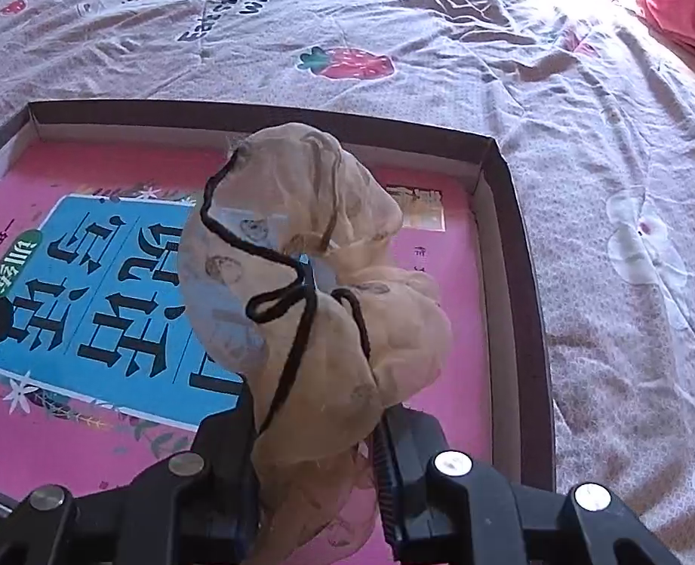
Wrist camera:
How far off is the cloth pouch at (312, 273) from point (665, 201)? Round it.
Approx. 30 cm
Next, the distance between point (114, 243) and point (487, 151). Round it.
Approx. 20 cm
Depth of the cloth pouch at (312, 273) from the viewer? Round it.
Approx. 10 cm
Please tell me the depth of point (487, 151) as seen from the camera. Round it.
Approx. 24 cm
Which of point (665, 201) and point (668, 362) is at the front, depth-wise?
Point (668, 362)
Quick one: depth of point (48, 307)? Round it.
Approx. 18 cm
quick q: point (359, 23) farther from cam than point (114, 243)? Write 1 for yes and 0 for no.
1
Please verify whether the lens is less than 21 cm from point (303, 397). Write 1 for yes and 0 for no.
1
